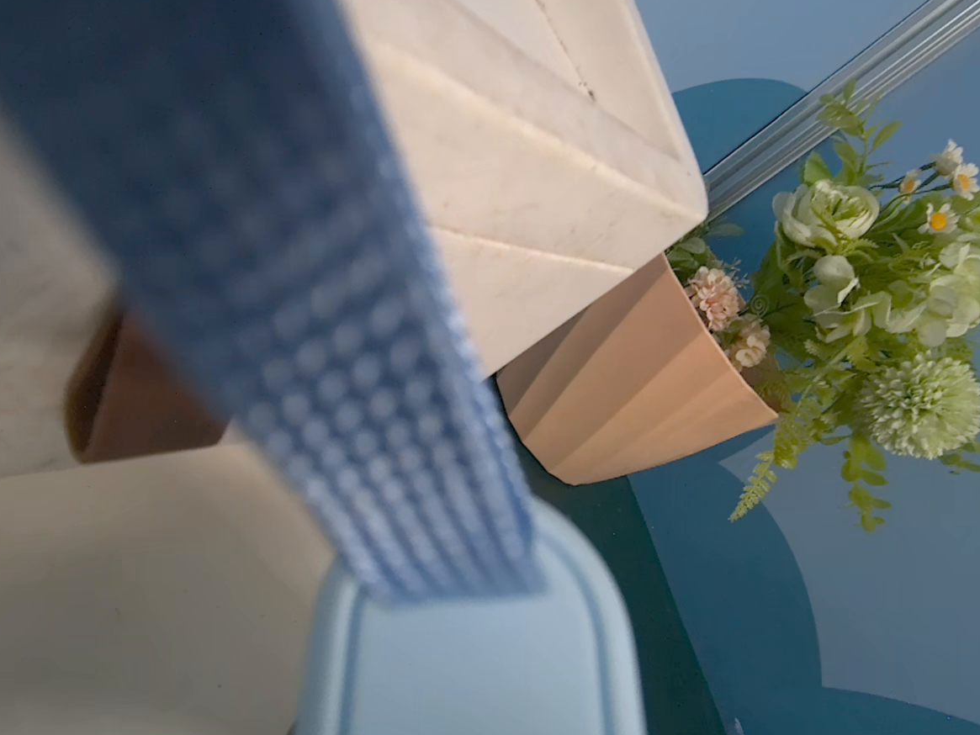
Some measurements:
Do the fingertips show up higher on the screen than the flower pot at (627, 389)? no
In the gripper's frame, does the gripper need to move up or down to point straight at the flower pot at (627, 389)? down
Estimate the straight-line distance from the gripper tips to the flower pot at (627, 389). 336 millimeters
